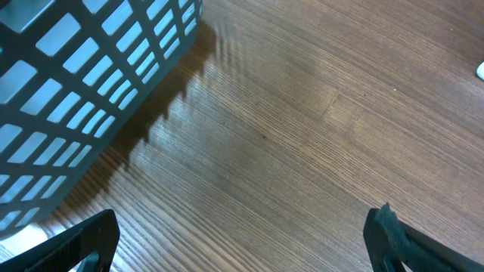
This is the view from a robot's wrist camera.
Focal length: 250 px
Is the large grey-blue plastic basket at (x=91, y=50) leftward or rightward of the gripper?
left
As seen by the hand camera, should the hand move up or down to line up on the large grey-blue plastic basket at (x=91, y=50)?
up
